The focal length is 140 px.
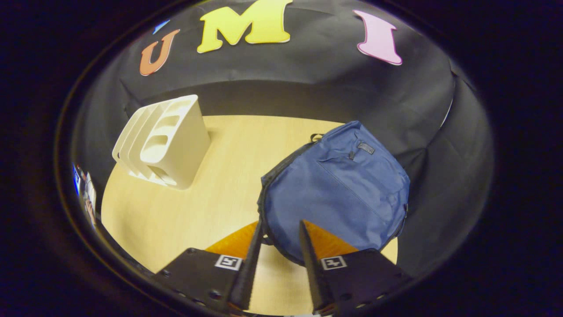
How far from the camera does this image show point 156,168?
291mm

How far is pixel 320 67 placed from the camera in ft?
1.057

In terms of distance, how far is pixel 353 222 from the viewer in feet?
0.835

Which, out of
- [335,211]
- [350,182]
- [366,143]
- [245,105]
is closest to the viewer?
[335,211]

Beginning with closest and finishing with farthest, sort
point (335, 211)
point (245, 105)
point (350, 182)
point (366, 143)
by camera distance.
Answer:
point (335, 211) → point (350, 182) → point (366, 143) → point (245, 105)

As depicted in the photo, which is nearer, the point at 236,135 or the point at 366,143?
the point at 366,143

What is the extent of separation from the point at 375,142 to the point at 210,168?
0.497m

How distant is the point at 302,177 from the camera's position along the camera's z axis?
31.6 centimetres

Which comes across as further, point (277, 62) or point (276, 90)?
point (276, 90)

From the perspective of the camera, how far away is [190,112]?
29.3 cm

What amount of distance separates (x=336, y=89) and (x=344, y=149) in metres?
0.245

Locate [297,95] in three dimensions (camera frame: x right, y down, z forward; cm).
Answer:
(6.7, -30.6, 44.0)

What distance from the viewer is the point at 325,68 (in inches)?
12.70

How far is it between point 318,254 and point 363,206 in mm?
256

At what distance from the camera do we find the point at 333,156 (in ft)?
1.152

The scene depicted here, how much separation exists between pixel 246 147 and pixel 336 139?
0.883 feet

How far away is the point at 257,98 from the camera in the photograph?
1.557ft

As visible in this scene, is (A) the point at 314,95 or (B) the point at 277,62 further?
(A) the point at 314,95

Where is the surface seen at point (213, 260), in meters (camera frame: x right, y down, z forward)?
(-0.038, 0.059, 0.064)

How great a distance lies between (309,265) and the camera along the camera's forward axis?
0.246 feet

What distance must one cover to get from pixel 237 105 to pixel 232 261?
59.1cm

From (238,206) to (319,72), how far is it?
50.1 centimetres

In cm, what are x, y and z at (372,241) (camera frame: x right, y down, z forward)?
(19.9, 16.4, 22.1)
